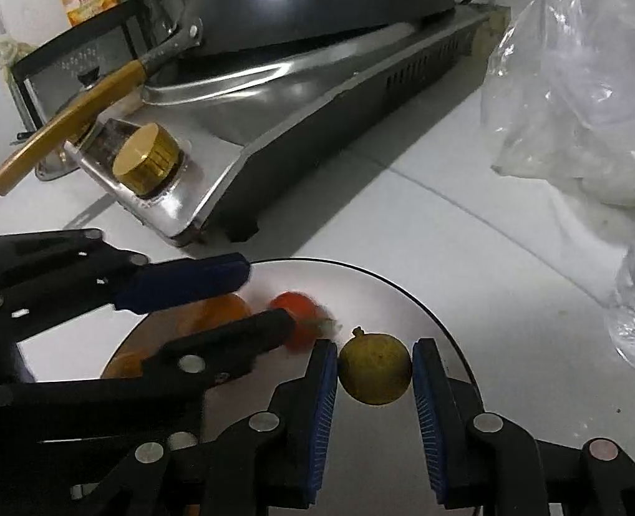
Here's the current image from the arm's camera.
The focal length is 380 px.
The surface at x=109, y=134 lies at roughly 29.3 centimetres from the camera.
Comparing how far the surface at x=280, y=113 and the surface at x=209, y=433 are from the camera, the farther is the surface at x=280, y=113.
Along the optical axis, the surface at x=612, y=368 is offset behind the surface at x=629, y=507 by 9.4 centimetres.
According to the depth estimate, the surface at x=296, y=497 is 6.6 centimetres from the camera.
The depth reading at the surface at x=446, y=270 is 20.3 centimetres.
